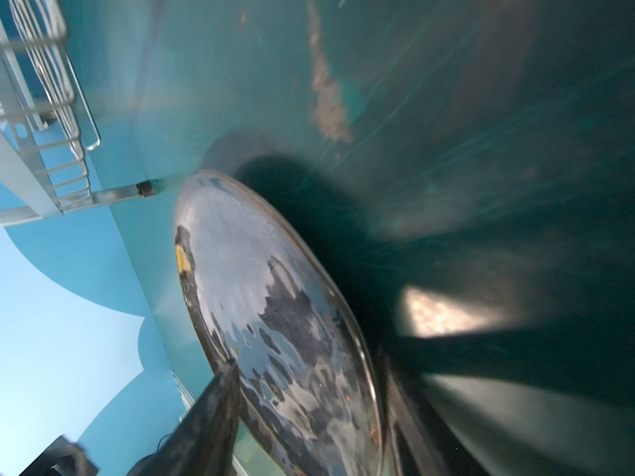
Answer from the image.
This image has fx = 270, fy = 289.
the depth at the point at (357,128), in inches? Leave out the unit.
3.0
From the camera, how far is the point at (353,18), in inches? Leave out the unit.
2.6
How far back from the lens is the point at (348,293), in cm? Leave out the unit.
10.3
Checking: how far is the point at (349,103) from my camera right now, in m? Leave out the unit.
0.075
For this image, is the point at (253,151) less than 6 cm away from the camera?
no
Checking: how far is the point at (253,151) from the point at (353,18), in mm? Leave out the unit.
65
